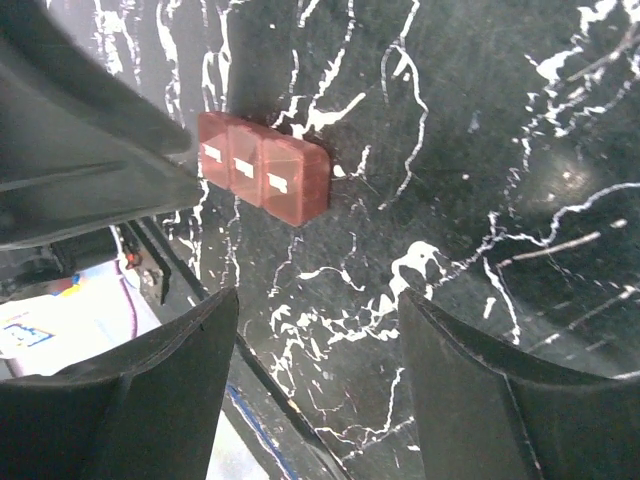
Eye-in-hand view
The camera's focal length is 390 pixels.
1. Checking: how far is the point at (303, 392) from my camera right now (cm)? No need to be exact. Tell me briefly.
29 centimeters.
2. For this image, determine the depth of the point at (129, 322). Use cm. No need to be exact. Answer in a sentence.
Its depth is about 60 centimeters.
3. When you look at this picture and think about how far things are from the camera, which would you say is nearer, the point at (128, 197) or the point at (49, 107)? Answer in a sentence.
I'd say the point at (49, 107).
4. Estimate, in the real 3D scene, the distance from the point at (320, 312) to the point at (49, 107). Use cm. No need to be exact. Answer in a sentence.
It comes to 17 centimeters.
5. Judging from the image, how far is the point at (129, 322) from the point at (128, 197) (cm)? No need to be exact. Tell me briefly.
Roughly 51 centimeters.
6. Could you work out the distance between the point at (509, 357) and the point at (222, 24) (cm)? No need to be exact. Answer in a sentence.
My estimate is 21 centimeters.
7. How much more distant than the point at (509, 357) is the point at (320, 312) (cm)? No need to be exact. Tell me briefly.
Close to 16 centimeters.
